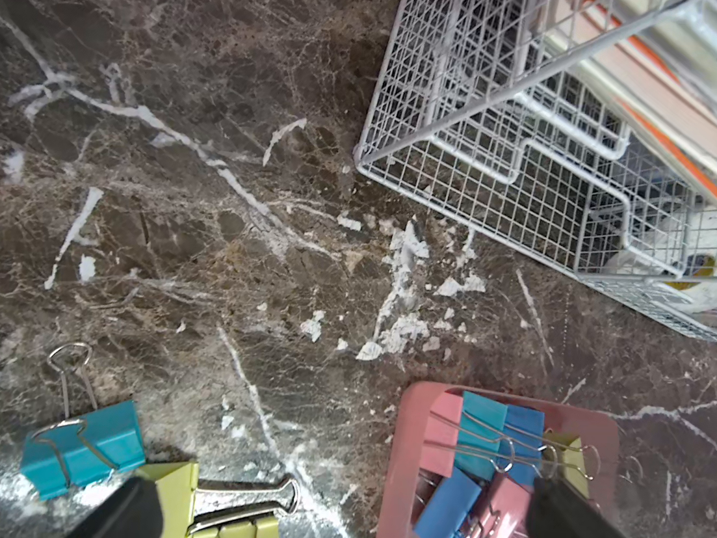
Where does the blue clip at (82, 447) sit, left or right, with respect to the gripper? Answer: left
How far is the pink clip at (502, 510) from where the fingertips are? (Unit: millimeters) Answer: 264
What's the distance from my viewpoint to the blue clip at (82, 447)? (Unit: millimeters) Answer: 213
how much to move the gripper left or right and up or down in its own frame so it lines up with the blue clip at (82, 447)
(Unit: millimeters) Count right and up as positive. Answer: (-127, -87)
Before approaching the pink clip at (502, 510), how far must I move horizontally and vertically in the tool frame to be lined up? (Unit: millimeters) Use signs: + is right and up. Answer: (111, -199)
